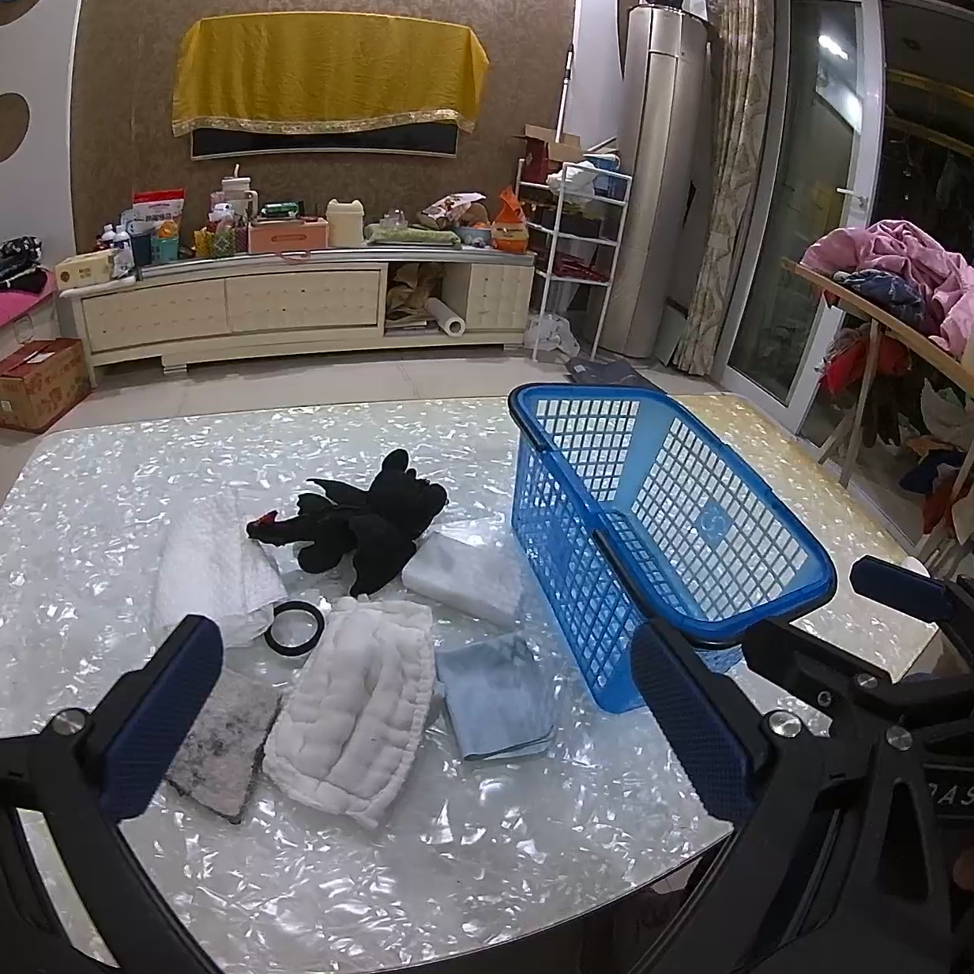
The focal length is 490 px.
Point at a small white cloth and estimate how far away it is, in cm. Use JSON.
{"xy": [466, 574], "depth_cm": 38.3}
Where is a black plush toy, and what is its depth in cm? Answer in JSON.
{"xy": [368, 519], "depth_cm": 39.2}
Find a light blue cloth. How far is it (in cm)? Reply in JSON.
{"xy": [494, 694], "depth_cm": 31.1}
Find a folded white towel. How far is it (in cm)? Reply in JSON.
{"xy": [205, 570], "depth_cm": 34.1}
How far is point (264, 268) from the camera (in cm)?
147.0
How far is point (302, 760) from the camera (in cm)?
25.7
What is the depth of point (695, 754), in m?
0.071
